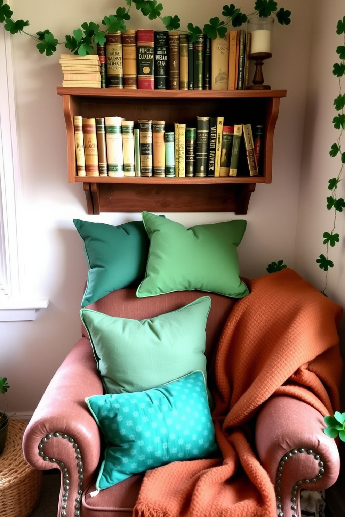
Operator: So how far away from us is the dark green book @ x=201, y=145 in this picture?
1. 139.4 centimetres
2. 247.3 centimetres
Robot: 2. 247.3 centimetres
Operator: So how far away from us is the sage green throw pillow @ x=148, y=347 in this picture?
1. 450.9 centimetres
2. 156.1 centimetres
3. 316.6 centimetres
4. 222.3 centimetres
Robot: 4. 222.3 centimetres
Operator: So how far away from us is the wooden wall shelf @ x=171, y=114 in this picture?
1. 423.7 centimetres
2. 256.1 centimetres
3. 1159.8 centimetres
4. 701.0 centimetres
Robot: 2. 256.1 centimetres
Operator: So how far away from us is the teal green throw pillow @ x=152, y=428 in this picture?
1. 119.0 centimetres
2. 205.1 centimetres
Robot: 2. 205.1 centimetres
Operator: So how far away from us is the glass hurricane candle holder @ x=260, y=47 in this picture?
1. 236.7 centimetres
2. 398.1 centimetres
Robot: 1. 236.7 centimetres
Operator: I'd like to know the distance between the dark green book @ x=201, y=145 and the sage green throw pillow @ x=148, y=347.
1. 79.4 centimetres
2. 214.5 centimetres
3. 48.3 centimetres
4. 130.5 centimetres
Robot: 1. 79.4 centimetres
